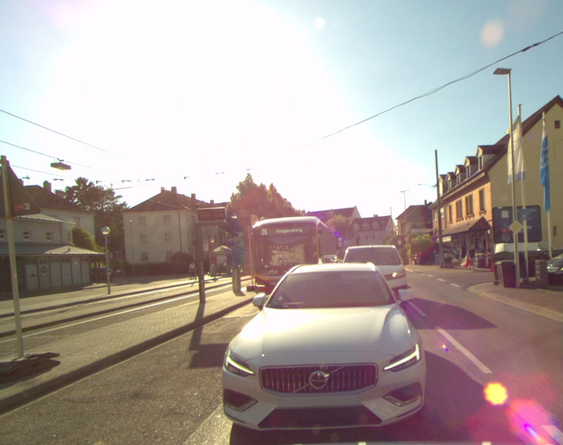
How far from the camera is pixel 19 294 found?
2835 cm

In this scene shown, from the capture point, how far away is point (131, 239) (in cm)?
6564

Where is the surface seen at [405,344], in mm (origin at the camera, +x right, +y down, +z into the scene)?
(1197, 1163, 3240)

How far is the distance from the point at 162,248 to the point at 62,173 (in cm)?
5230

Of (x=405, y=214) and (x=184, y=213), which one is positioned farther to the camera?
(x=405, y=214)

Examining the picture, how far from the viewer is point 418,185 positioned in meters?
27.4

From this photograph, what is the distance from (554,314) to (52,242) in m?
36.7

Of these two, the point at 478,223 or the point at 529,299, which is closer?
the point at 529,299

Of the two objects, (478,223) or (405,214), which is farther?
(405,214)

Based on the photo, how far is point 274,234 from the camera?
577 inches

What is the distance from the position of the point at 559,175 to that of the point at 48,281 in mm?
39535

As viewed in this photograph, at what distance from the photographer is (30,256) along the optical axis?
1176 inches

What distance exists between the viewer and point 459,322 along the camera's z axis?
25.8 feet

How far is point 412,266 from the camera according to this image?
3500 cm

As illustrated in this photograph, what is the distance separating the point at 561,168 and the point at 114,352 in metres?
31.3

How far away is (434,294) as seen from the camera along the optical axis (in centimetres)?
1353

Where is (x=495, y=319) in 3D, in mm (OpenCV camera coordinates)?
(5298, 2361, 8008)

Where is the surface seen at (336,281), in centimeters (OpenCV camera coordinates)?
(77, 77, 476)

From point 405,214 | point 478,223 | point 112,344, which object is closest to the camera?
point 112,344

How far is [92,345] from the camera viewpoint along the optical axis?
27.0ft

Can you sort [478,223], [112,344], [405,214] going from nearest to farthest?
[112,344] → [478,223] → [405,214]

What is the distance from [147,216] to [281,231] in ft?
179

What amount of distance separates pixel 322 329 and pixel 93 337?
8132mm
